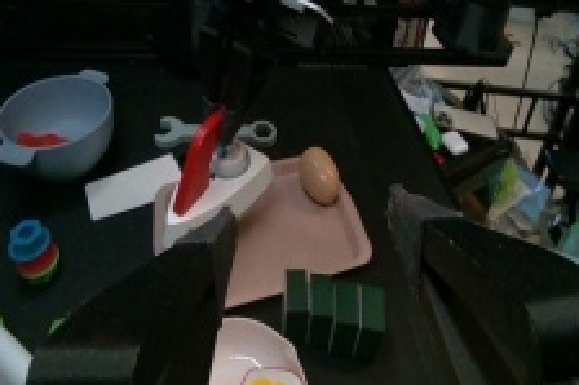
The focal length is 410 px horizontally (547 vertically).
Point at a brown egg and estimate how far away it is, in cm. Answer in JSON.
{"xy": [319, 176], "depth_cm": 46.9}
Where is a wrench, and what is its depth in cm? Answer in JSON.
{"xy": [259, 135], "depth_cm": 55.3}
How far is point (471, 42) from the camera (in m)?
0.75
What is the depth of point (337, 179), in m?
0.47
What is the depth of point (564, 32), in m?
3.13
